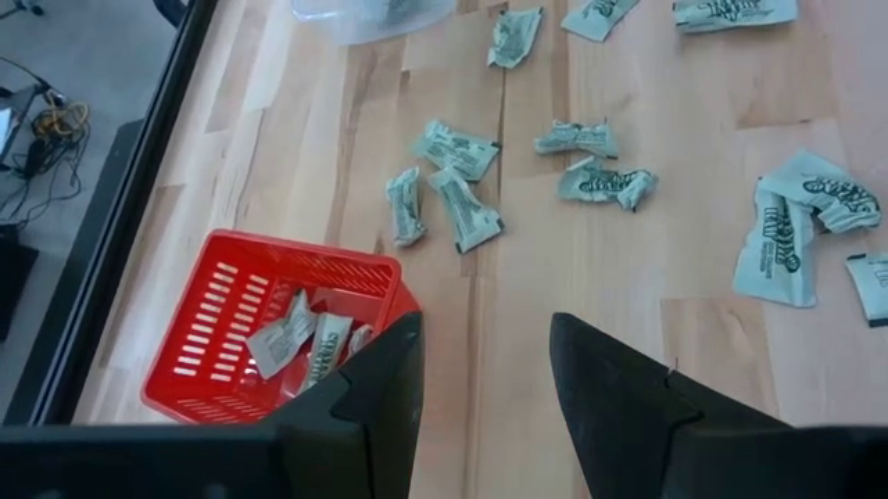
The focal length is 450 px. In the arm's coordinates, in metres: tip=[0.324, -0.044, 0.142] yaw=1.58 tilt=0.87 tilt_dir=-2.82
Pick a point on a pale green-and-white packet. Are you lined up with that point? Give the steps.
Pale green-and-white packet: pixel (516, 28)
Spot straight below the gripper: (562, 408)
Error right in the image ≈ -0.001 m
Error up in the image ≈ 0.256 m
Image right, in the arm's axes = (cos(yaw), sin(yaw)) = (cos(1.58), sin(1.58)) = (-0.009, 1.000)
Image up, in the arm's axes = (-sin(yaw), cos(yaw)) = (-1.000, -0.009)
Move = error right × image right + error up × image up = -0.001 × (-0.009, 1.000) + 0.256 × (-1.000, -0.009) = (-0.256, -0.003) m
New position = tip + move = (0.324, -0.044) + (-0.256, -0.003) = (0.068, -0.047) m
Distance to move = √((-0.256)² + (-0.003)²) = 0.256 m
Lined up (within 0.02 m)? 0.256 ≥ 0.02, so no
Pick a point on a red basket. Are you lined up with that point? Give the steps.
Red basket: pixel (208, 387)
Spot straight below the gripper: (562, 408)
Error right in the image ≈ -0.224 m
Error up in the image ≈ 0.021 m
Image right, in the arm's axes = (cos(yaw), sin(yaw)) = (cos(1.58), sin(1.58)) = (-0.009, 1.000)
Image up, in the arm's axes = (-sin(yaw), cos(yaw)) = (-1.000, -0.009)
Move = error right × image right + error up × image up = -0.224 × (-0.009, 1.000) + 0.021 × (-1.000, -0.009) = (-0.019, -0.224) m
New position = tip + move = (0.324, -0.044) + (-0.019, -0.224) = (0.305, -0.268) m
Distance to move = √((-0.019)² + (-0.224)²) = 0.225 m
Lined up (within 0.02 m)? 0.225 ≥ 0.02, so no
